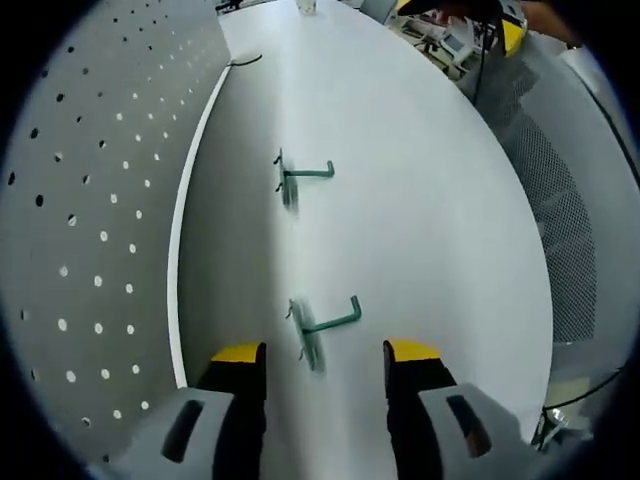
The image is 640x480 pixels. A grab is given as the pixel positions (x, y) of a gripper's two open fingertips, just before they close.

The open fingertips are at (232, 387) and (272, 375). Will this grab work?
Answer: No

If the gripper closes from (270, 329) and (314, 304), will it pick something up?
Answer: No

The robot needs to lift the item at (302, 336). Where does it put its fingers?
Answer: [[285, 343], [320, 330]]

